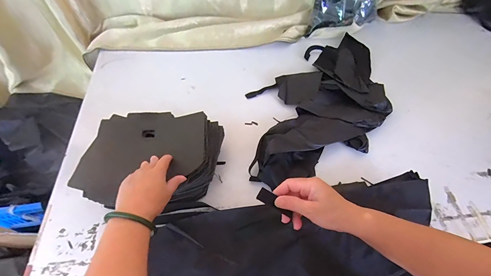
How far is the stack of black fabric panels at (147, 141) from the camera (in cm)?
53.8
